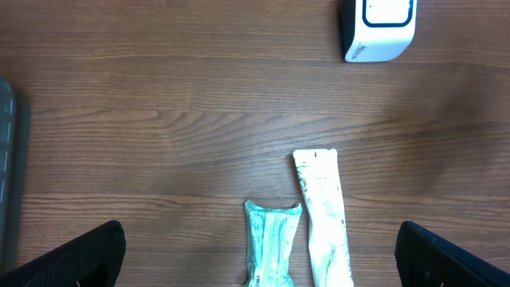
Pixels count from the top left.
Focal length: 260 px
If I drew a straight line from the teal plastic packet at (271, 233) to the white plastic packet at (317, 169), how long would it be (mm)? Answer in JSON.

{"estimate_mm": 104}

